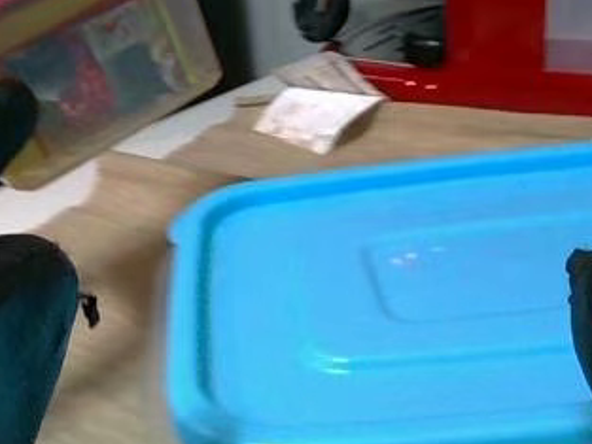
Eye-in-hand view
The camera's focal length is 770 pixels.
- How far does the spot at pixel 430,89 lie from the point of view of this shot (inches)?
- Depth: 19.4 inches.
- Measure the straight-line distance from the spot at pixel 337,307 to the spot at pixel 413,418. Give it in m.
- I get 0.044 metres.
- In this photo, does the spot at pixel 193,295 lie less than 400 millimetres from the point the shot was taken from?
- Yes
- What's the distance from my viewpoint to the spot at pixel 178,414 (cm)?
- Approximately 16.7 centimetres.
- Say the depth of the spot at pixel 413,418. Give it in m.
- 0.156 metres, roughly.
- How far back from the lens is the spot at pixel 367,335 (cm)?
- About 18.1 centimetres from the camera.
